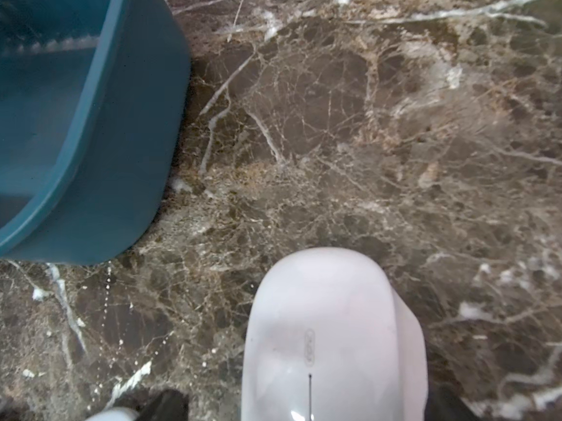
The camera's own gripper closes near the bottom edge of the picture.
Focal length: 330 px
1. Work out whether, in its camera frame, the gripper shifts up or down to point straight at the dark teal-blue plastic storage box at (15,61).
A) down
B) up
B
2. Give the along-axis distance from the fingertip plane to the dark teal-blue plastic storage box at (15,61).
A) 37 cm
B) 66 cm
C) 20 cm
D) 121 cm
C
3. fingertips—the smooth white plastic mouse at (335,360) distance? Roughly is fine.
2 cm
